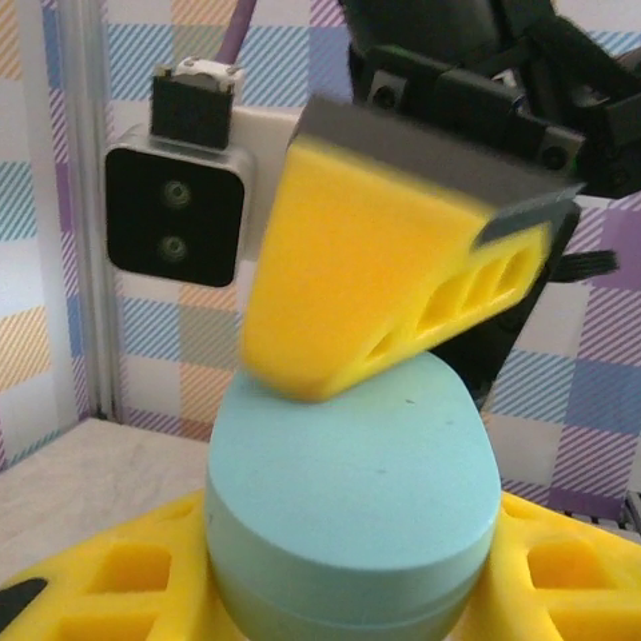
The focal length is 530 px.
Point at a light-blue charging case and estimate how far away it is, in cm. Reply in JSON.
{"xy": [353, 506], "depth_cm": 6.0}
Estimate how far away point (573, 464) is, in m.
0.66
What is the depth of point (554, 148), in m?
0.12
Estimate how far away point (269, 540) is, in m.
0.06
